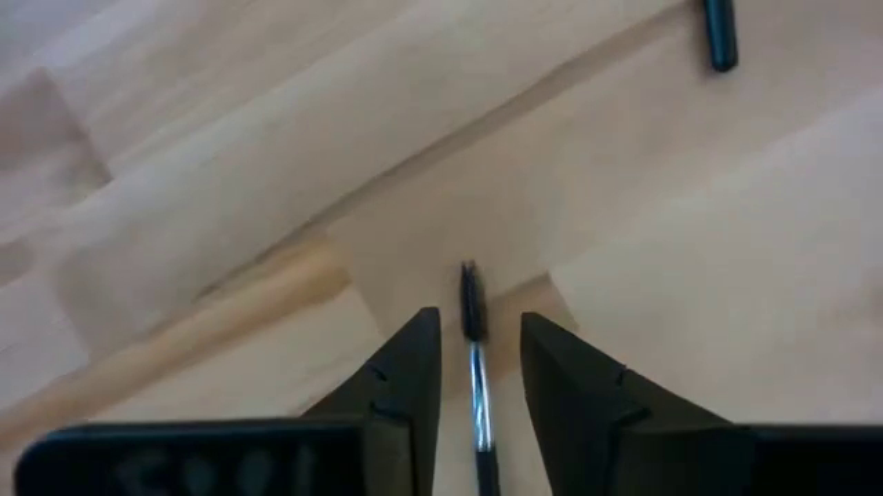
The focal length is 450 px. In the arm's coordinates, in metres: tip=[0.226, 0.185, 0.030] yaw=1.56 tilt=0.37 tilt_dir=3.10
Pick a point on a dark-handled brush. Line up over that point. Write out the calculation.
Dark-handled brush: at (473, 324)
Spot straight below the gripper: (479, 319)
Offset right in the picture ≈ -0.002 m
Offset up in the picture ≈ -0.002 m
Picture right, in the arm's axes = (cos(yaw), sin(yaw)) = (cos(1.56), sin(1.56)) = (0.011, 1.000)
Picture up, in the arm's axes = (-sin(yaw), cos(yaw)) = (-1.000, 0.011)
Move = offset right × picture right + offset up × picture up = -0.002 × (0.011, 1.000) + (-0.002) × (-1.000, 0.011) = (0.002, -0.002) m
Target = tip + move = (0.226, 0.185) + (0.002, -0.002) = (0.228, 0.183) m
Length of the move = √(0.002² + (-0.002)²) = 0.003 m
Already lined up (within 0.02 m)? 0.003 < 0.02, so yes
